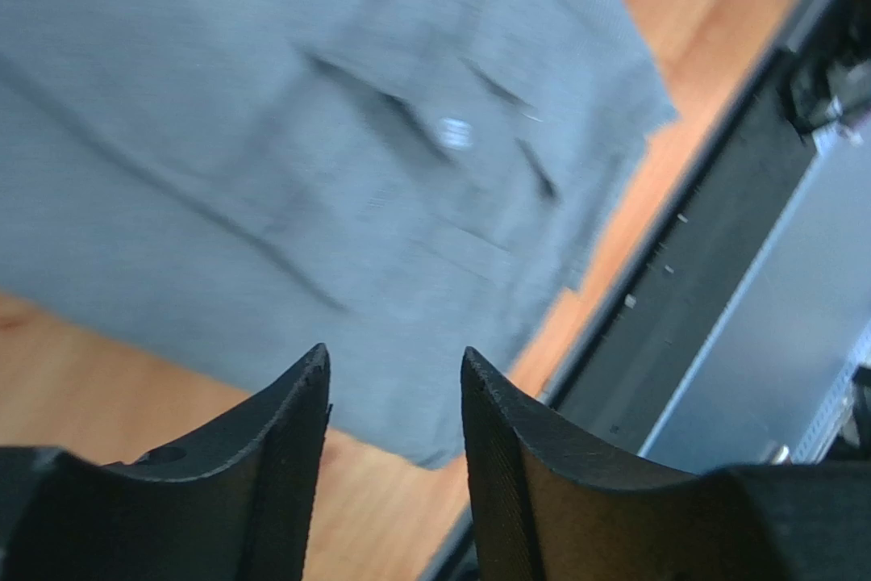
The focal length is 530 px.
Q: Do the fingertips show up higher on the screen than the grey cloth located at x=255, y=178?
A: no
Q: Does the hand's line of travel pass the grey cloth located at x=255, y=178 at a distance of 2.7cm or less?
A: no
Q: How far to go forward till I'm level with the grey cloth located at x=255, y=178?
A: 8.0cm
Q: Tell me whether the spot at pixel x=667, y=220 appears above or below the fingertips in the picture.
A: above
